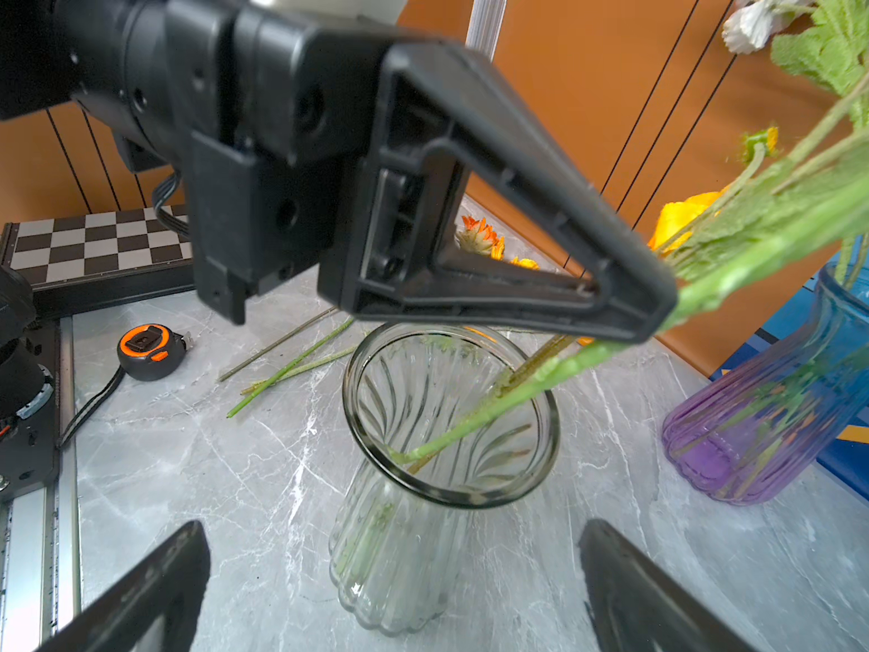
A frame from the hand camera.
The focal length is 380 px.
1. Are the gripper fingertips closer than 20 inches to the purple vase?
yes
